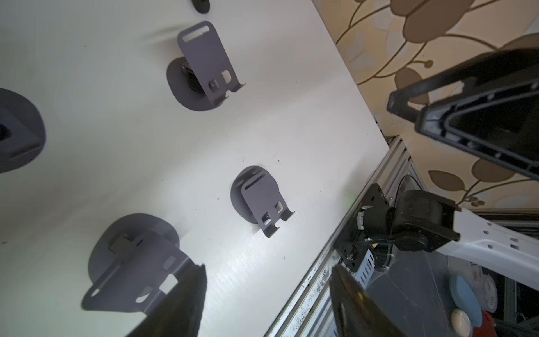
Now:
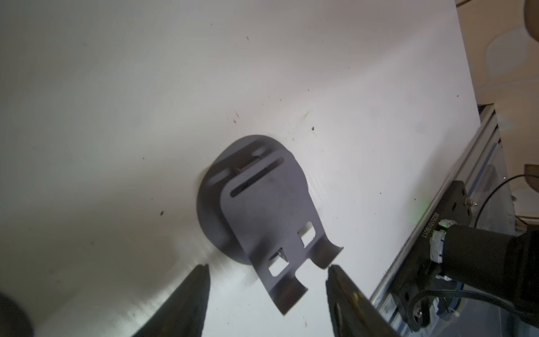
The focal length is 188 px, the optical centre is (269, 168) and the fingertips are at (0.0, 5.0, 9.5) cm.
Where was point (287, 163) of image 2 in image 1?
[266, 175]
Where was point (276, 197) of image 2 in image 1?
[264, 190]
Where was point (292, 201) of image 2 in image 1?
[271, 193]
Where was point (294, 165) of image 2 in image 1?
[270, 177]
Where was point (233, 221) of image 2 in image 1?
[247, 200]
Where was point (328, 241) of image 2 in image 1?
[288, 210]
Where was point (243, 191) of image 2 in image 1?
[249, 187]
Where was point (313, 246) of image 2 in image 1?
[282, 213]
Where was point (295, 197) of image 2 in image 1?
[272, 191]
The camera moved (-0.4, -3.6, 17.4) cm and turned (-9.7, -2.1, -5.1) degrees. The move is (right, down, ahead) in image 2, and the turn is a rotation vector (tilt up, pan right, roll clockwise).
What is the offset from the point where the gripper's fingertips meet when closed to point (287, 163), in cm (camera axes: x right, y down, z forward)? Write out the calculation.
In image 1: (266, 175)
Lens distortion: small
With the camera's turn undone = (266, 175) rotated by (9.7, 2.1, 5.1) degrees = (274, 143)
Disparity in y = 143 - 163 = -20 px
Pixels from centre = 143 - 168 = -25 px
Depth = (focal length · move down - pixels from centre · move ahead) / disparity = (188 · (-3.6) - (-25) · 17.4) / (-20) = (-676.8 - (-435)) / (-20) = -241.8 / (-20) = 12.1 cm
Right of the camera = (x - centre x) · depth / focal length = (287 - 269) · 12.1 / 188 = 1.2 cm
Down from the camera = (y - centre y) · depth / focal length = (163 - 168) · 12.1 / 188 = -0.3 cm
Offset = (right, down, depth) - fingertips = (1.2, -0.3, 12.1) - (0.0, 5.0, 9.5) = (1.2, -5.3, 2.6) cm
Between the fingers? no
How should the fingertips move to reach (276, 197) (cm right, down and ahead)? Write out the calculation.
In image 1: (264, 190)
Lens distortion: small
With the camera's turn undone = (264, 190) rotated by (9.7, 2.1, 5.1) degrees = (270, 158)
Disparity in y = 158 - 197 = -39 px
Pixels from centre = 158 - 168 = -10 px
Depth = (focal length · move down - pixels from centre · move ahead) / disparity = (188 · (-3.6) - (-10) · 17.4) / (-39) = (-676.8 - (-174)) / (-39) = -502.8 / (-39) = 12.9 cm
Right of the camera = (x - centre x) · depth / focal length = (276 - 269) · 12.9 / 188 = 0.5 cm
Down from the camera = (y - centre y) · depth / focal length = (197 - 168) · 12.9 / 188 = 2.0 cm
Offset = (right, down, depth) - fingertips = (0.5, 2.0, 12.9) - (0.0, 5.0, 9.5) = (0.5, -3.0, 3.4) cm
Between the fingers? no
